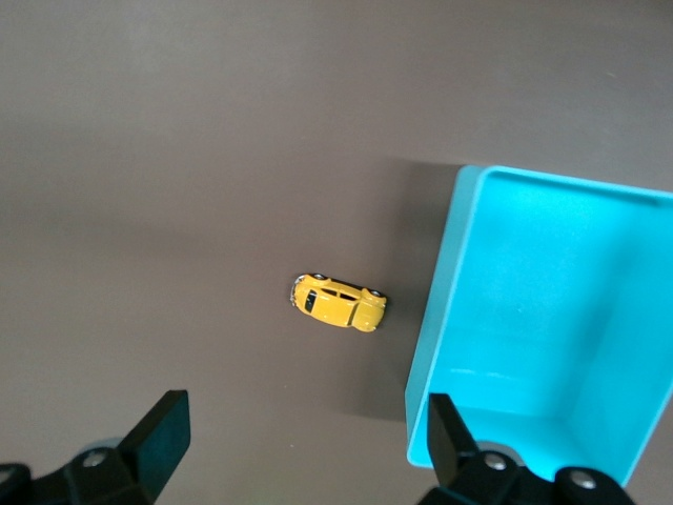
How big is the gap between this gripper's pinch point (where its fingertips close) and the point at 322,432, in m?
0.42

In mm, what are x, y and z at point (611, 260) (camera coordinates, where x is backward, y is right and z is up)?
(-459, 310, -7)

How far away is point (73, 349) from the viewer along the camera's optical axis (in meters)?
0.51

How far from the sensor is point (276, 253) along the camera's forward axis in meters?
0.47

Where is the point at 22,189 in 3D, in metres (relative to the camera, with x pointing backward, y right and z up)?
(-0.453, -0.356, 0.072)

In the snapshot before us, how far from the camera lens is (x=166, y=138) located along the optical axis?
434mm

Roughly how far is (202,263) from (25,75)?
10.35 inches

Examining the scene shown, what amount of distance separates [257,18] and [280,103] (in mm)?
82

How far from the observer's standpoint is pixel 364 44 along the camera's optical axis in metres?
0.40

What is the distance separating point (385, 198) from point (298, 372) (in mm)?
245

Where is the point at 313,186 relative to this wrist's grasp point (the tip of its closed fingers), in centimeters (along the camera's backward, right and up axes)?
(-28.2, -1.7, 13.3)

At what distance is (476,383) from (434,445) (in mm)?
413

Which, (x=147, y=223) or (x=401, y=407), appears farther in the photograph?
(x=401, y=407)

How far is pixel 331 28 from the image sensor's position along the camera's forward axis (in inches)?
15.75

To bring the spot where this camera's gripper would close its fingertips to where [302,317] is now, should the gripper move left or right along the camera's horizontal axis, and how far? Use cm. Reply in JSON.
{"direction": "left", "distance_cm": 3.4}

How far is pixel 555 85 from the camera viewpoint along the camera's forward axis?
410 mm

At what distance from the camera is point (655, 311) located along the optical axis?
1.368 feet

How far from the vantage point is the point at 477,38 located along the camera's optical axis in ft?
1.31

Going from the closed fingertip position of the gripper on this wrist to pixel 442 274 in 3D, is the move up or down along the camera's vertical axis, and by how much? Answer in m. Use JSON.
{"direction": "up", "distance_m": 0.039}

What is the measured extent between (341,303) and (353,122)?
194 millimetres

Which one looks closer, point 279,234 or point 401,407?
point 279,234

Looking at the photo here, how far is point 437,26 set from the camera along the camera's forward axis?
1.303ft

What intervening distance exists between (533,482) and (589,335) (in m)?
0.46

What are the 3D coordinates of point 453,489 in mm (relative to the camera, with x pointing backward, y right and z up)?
(-93, 27, -54)

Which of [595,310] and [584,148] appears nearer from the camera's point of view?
[584,148]
